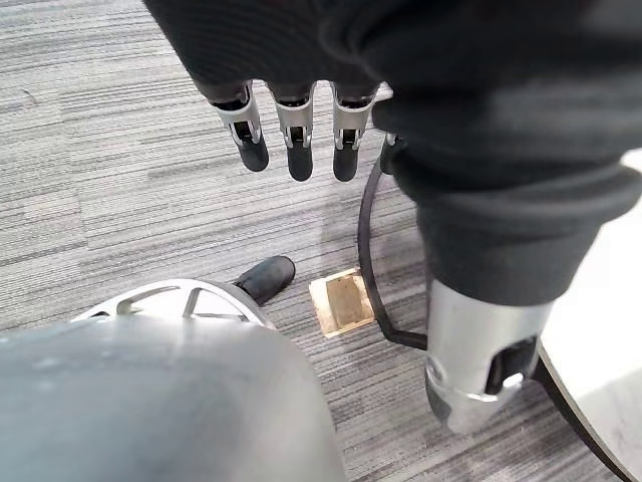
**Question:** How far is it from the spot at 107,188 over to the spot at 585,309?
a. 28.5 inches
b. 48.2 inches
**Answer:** a. 28.5 inches

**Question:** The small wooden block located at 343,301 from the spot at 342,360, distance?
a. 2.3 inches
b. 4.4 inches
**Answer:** b. 4.4 inches

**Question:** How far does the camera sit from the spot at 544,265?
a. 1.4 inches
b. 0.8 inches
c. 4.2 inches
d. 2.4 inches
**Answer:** d. 2.4 inches

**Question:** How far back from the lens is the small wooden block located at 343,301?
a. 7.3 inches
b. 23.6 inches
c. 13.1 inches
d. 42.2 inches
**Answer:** b. 23.6 inches

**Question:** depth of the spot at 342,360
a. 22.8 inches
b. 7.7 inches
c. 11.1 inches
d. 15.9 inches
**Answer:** a. 22.8 inches

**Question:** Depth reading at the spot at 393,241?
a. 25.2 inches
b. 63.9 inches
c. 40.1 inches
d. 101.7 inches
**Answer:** a. 25.2 inches

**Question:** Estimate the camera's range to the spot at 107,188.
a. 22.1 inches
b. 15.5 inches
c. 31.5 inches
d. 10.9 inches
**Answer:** a. 22.1 inches

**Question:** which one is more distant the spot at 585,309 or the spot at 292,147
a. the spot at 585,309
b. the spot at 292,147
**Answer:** a. the spot at 585,309

